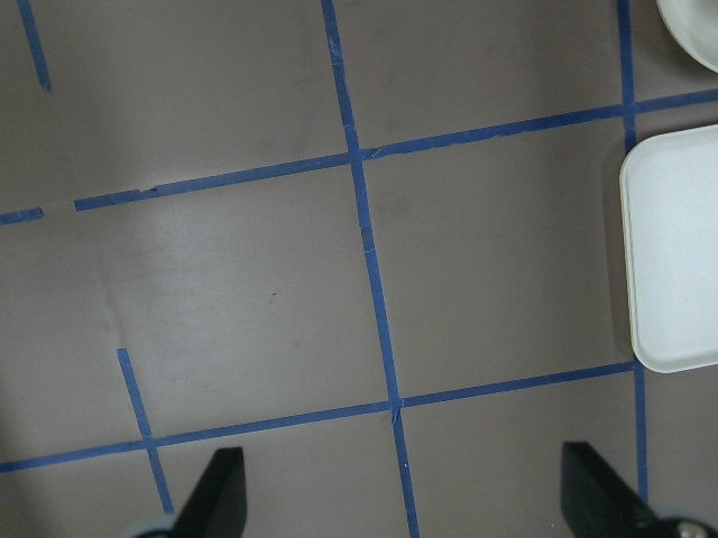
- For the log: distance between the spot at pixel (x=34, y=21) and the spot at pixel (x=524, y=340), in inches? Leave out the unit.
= 20.0
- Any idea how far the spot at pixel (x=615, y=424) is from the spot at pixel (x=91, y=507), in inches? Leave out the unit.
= 21.2
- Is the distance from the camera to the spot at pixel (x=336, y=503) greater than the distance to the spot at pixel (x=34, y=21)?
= Yes
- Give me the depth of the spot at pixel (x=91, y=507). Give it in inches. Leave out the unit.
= 21.0
